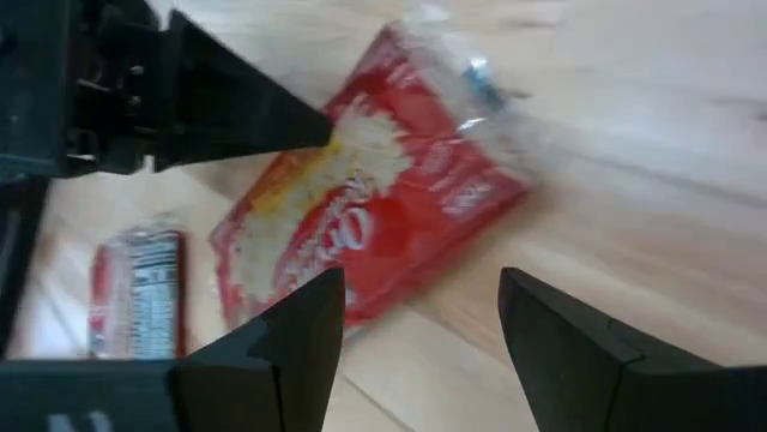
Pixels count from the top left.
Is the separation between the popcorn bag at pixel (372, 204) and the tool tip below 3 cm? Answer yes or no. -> no
